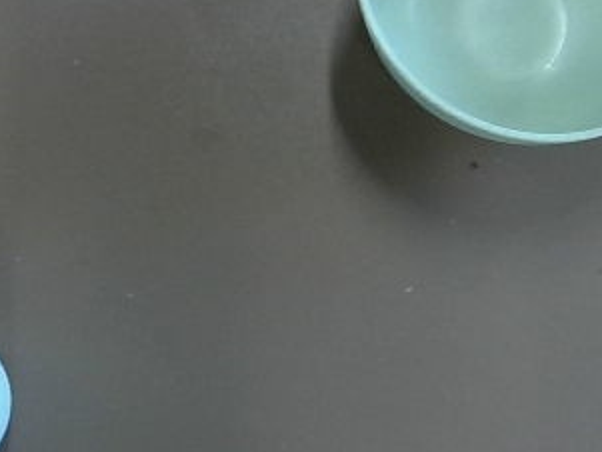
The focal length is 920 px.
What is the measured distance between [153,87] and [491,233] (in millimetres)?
150

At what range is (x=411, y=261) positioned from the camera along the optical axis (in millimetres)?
372

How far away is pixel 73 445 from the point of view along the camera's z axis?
0.36 m

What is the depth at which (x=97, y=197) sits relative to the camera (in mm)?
371

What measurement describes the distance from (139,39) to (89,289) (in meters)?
0.10

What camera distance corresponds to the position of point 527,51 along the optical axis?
0.38 m

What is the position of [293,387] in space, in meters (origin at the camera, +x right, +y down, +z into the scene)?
(-0.003, 0.062, 0.362)

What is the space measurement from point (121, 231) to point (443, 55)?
0.488 ft

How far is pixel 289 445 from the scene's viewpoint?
0.36 metres

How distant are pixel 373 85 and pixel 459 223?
0.07 meters

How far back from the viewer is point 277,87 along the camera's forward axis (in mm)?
381

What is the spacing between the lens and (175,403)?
1.180 ft

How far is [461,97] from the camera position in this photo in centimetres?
37.1

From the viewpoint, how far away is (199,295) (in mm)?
366

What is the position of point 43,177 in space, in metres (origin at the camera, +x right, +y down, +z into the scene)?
(-0.104, -0.020, 0.371)

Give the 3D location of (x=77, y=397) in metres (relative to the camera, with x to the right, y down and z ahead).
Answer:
(-0.086, 0.066, 0.359)

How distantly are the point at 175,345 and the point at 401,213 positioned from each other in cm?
10.4

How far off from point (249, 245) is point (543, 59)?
143 mm
